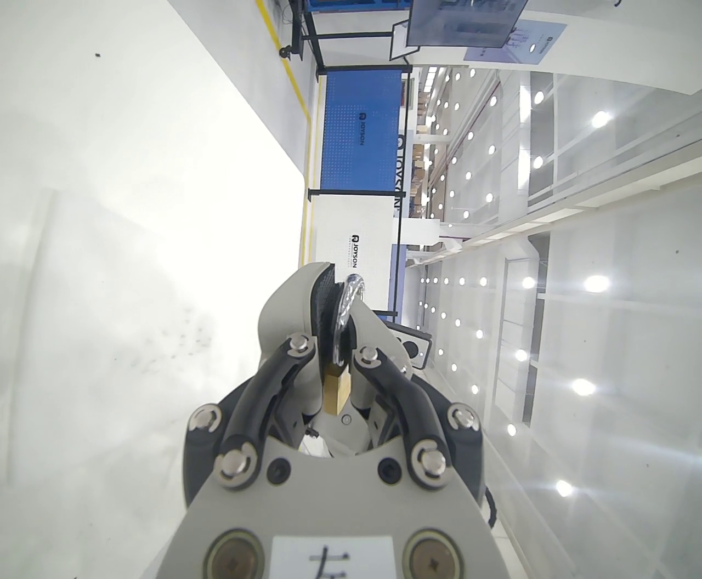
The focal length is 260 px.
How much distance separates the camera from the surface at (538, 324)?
4.62 m.
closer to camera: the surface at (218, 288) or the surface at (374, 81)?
The surface at (218, 288).
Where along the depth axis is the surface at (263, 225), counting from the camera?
0.48 m.
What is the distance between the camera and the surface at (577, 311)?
3.69 m.
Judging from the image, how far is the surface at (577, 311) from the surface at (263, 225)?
4.87 m.
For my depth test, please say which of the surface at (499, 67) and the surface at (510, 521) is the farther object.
The surface at (510, 521).
